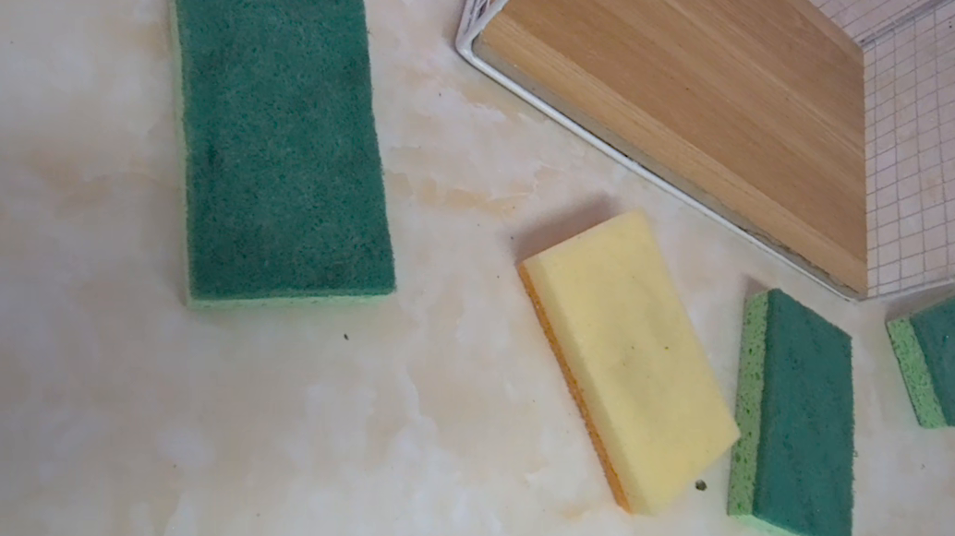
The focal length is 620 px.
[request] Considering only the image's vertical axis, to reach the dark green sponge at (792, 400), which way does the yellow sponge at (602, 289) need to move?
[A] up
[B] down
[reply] [B]
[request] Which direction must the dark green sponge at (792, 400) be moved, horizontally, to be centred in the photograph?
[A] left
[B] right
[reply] [A]
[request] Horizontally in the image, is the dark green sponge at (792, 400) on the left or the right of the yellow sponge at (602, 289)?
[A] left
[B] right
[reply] [B]
